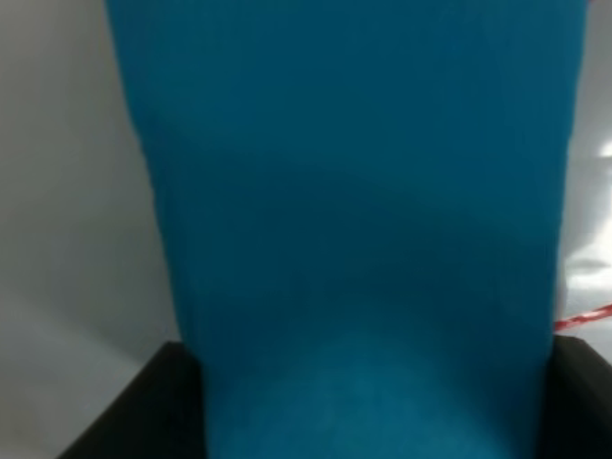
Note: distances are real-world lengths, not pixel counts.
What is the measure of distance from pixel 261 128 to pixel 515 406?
56 millimetres

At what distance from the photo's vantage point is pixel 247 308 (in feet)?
0.396

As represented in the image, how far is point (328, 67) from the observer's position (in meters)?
0.107

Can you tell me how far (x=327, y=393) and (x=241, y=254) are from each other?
0.083ft

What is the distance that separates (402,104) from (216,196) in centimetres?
2.8

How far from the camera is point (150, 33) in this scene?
0.350ft

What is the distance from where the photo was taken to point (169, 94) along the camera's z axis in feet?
0.359

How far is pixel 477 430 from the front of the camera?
5.02 inches

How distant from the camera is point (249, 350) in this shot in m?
0.123

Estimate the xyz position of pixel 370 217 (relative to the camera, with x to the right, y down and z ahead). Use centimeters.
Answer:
(0.9, -0.2, 11.5)

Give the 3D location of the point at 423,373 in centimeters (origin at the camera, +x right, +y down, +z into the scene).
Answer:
(1.7, 2.1, 12.4)

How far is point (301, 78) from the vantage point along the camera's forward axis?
10.8 cm

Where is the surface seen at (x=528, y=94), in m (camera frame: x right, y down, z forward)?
(0.029, -0.017, 0.107)

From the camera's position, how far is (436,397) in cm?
12.6

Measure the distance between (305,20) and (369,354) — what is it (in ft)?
0.160

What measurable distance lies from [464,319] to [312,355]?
0.89 inches

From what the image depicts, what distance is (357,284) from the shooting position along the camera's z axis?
11.9 cm

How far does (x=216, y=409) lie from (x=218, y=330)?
1.3cm
